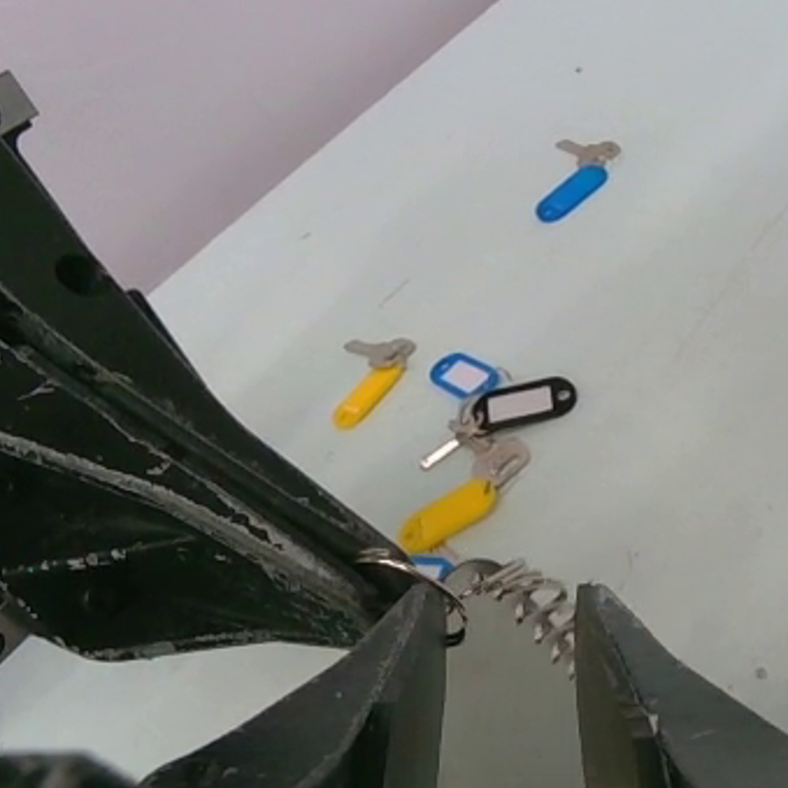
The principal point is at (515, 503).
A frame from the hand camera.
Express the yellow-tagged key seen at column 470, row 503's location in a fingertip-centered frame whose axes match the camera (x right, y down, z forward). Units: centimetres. [-1.8, -1.7, 24.2]
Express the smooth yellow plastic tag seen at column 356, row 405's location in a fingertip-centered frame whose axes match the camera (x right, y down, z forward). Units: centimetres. [-8.1, -6.7, 32.5]
